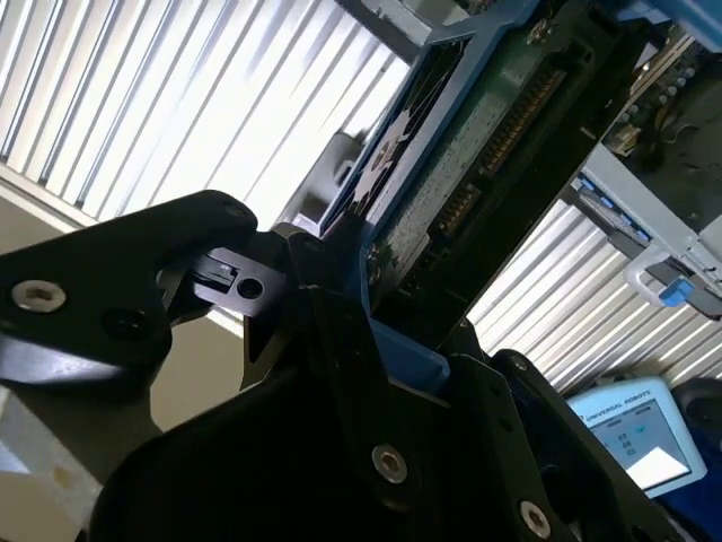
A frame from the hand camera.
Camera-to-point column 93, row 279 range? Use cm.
7.0 centimeters
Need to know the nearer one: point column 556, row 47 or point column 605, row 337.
point column 556, row 47
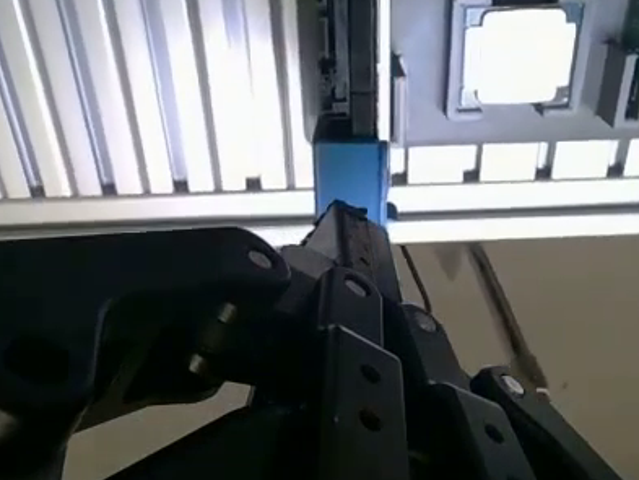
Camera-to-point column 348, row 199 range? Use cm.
18.2 centimeters
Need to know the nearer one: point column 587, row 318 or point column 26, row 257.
point column 26, row 257
